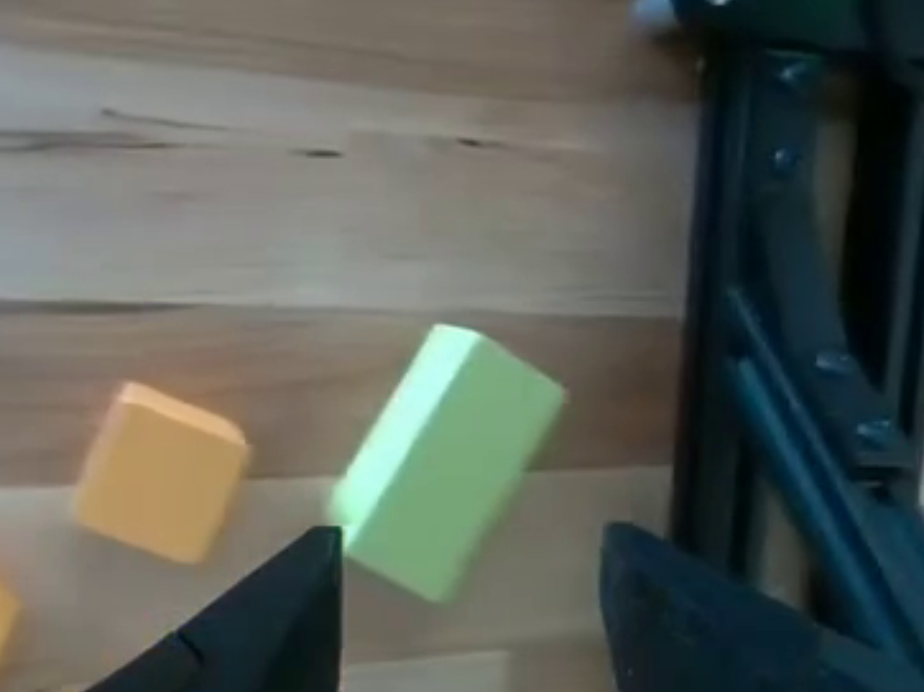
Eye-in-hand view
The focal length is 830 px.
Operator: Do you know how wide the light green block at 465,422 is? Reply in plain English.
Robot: From the image, the width of the light green block at 465,422 is estimated at 3.8 cm.
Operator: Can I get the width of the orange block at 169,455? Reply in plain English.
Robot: The real-world width of the orange block at 169,455 is close to 3.1 cm.
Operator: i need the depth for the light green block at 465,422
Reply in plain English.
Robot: From the look of it, the light green block at 465,422 is 19.5 cm from the camera.
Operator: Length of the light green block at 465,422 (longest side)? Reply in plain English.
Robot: A ruler laid along the light green block at 465,422 would read about 6.0 cm.
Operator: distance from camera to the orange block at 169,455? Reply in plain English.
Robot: From the viewpoint of this photo, the orange block at 169,455 is 18.0 cm away.
